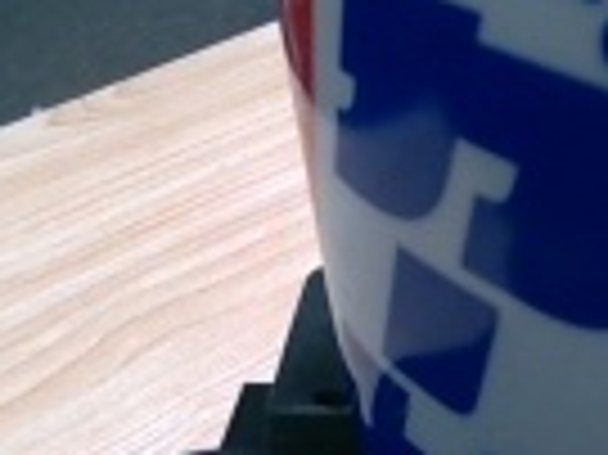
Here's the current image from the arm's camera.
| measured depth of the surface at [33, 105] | 53.7 inches |
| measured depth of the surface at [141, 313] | 12.9 inches |
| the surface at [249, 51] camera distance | 16.8 inches |
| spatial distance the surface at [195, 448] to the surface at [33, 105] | 44.9 inches |
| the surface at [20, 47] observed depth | 57.3 inches |
